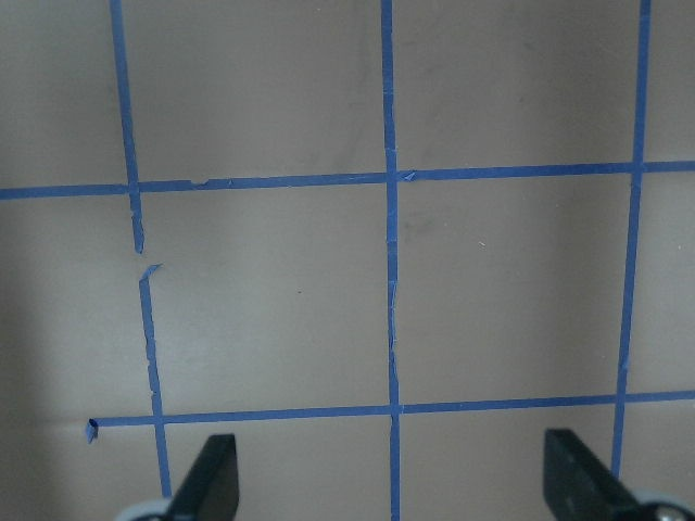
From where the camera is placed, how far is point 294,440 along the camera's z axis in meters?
0.53

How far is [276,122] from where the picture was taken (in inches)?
18.38

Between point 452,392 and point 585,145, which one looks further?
point 452,392

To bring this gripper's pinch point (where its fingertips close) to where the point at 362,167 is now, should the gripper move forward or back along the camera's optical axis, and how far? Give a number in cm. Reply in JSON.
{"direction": "forward", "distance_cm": 31.6}

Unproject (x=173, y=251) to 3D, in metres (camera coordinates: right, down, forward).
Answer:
(-0.170, -0.010, 0.489)

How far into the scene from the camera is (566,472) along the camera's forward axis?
13.1cm

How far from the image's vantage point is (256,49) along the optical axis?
17.86 inches

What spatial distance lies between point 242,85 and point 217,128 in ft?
0.15

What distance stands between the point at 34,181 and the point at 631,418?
647 mm

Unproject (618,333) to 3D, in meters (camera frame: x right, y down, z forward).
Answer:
(0.276, 0.074, 0.516)

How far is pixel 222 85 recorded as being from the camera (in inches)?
18.09

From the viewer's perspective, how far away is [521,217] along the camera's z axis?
0.49 meters

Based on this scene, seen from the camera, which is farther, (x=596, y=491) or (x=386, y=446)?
(x=386, y=446)

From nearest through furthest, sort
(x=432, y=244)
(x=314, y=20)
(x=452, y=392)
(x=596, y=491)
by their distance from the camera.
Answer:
(x=596, y=491) → (x=314, y=20) → (x=432, y=244) → (x=452, y=392)

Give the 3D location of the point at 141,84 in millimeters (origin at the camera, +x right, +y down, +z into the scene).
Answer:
(-188, -162, 458)

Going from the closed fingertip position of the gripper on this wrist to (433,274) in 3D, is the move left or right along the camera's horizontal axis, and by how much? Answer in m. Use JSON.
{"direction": "right", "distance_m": 0.072}

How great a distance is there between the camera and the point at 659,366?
20.66 inches

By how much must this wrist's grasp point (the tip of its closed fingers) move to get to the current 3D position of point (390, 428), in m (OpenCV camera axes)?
(0.031, 0.117, 0.371)

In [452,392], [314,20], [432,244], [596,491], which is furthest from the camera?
[452,392]

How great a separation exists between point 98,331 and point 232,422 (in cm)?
16.4

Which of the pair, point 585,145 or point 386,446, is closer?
point 585,145

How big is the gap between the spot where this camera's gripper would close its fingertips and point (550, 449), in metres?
0.05

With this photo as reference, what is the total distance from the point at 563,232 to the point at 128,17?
1.473ft

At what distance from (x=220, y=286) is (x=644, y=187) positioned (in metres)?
0.42

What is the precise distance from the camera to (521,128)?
0.47 metres

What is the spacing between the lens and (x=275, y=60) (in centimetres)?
45.6

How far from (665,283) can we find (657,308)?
0.03 m
